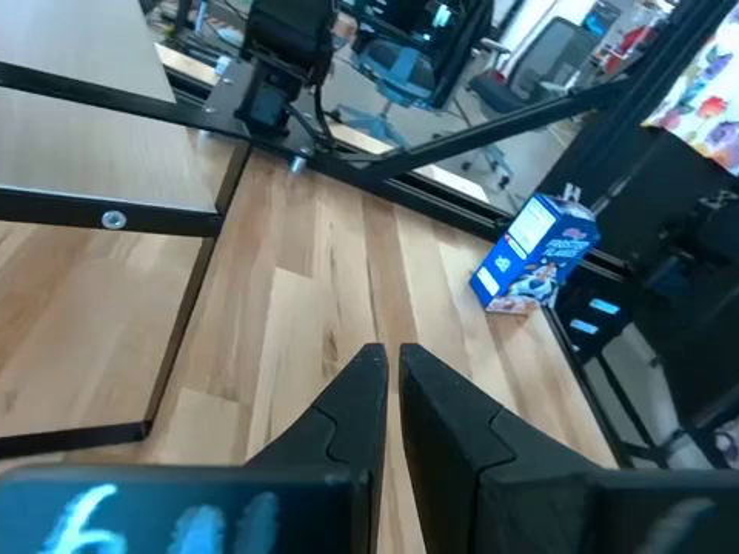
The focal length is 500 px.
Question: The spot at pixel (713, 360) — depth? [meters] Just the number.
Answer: 2.3

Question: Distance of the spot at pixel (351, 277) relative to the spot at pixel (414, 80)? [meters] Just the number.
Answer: 2.6

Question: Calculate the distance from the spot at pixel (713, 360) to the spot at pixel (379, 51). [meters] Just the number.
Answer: 2.3

